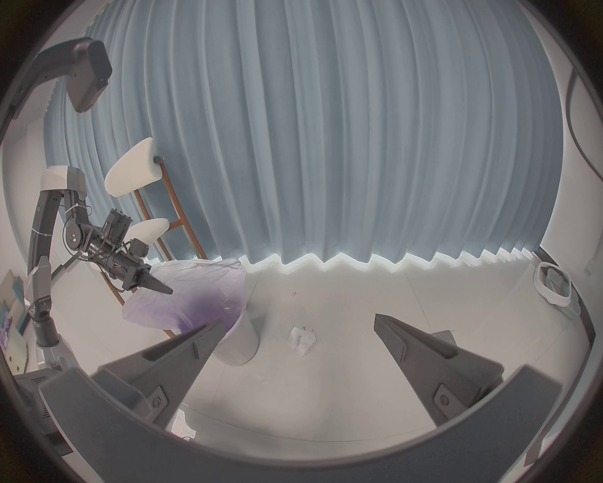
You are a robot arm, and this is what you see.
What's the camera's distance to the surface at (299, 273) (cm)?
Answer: 87.7 centimetres
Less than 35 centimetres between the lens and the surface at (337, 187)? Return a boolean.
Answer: false
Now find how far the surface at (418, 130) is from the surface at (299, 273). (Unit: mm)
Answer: 866 millimetres
